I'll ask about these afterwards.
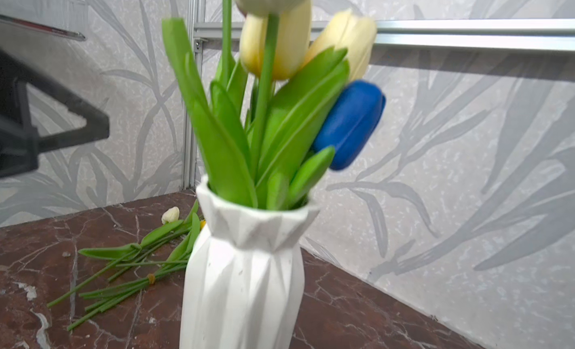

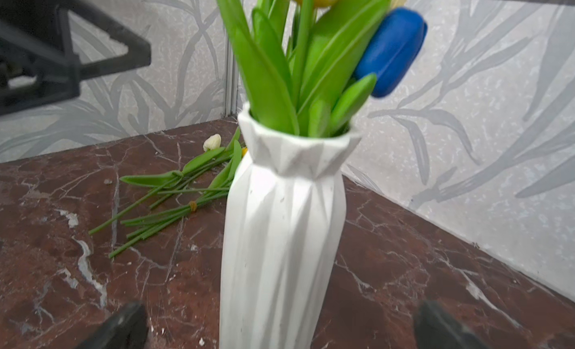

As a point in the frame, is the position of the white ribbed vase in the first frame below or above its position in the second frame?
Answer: Below.
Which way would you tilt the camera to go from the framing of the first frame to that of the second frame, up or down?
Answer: Down.
